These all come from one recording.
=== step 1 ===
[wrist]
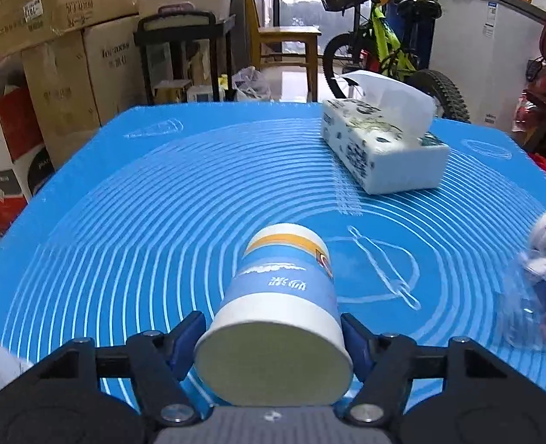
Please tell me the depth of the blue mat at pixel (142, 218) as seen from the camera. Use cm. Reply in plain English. Around 26.3 centimetres.
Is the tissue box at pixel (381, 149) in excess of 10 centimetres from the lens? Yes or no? Yes.
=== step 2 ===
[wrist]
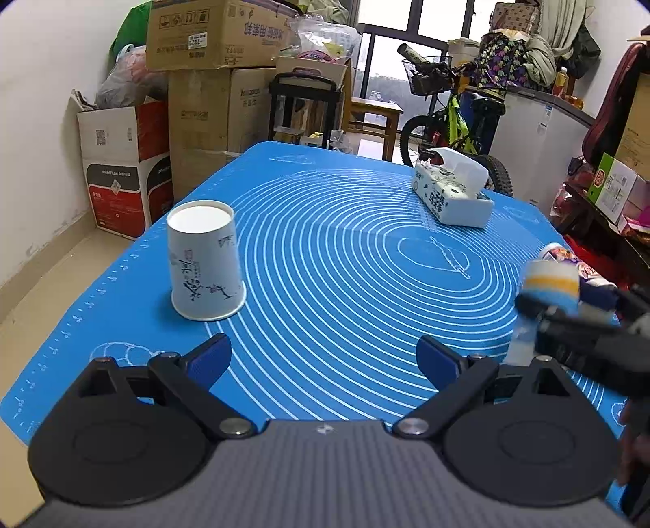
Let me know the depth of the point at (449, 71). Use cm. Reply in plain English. Looks like 112.2 centimetres.
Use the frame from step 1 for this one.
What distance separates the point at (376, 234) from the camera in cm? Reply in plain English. Maybe 24.6 centimetres.
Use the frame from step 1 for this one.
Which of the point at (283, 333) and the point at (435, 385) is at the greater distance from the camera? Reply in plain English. It's the point at (435, 385).
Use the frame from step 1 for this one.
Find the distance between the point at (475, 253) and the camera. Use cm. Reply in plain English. Approximately 22.8 centimetres.
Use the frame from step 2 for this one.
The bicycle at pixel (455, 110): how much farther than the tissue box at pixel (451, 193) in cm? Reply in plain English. 74.7 centimetres more distance.
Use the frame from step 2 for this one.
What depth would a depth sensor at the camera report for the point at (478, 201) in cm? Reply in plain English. Somewhere near 39.7 centimetres.
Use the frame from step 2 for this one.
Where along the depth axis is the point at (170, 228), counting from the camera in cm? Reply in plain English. About 19.0 centimetres.
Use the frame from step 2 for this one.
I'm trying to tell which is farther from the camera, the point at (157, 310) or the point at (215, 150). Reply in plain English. The point at (215, 150), by depth.
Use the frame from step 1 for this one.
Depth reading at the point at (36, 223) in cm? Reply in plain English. It's about 26.1 centimetres away.
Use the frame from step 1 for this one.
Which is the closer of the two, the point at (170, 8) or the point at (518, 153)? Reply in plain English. It looks like the point at (518, 153) is nearer.
